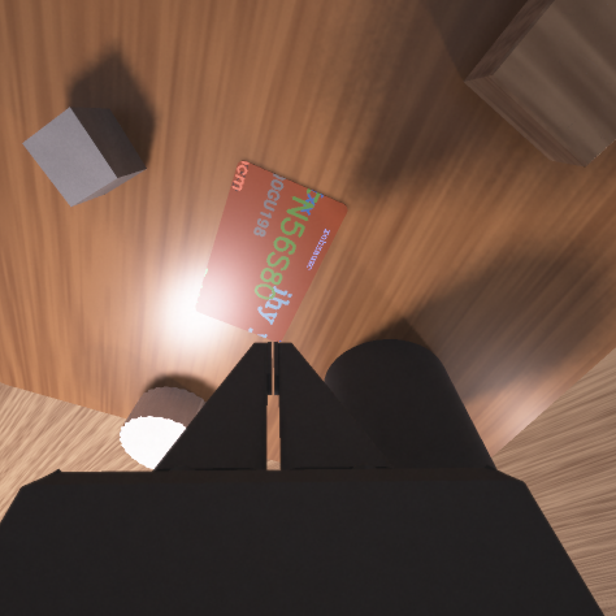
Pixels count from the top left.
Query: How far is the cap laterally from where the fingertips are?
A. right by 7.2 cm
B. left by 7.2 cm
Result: B.
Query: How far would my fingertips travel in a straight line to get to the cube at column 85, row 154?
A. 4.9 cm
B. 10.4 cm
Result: B.
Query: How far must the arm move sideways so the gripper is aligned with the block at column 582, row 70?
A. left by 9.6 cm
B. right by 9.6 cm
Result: B.
